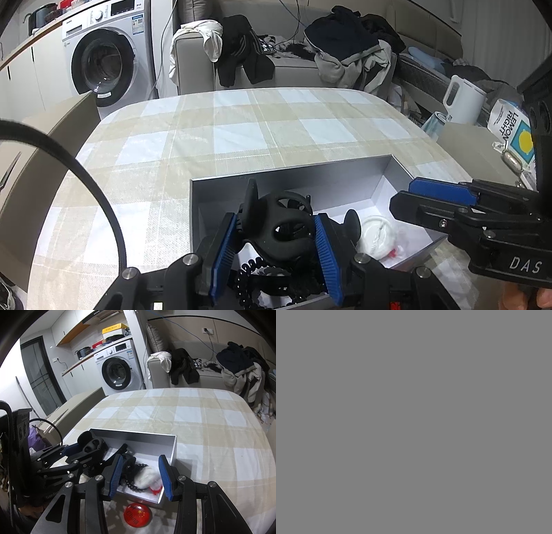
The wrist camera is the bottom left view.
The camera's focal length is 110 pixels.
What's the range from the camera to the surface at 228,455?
6.0 inches
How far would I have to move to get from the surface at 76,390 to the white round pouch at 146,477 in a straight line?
90.7 inches
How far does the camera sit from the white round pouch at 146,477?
6.3 inches
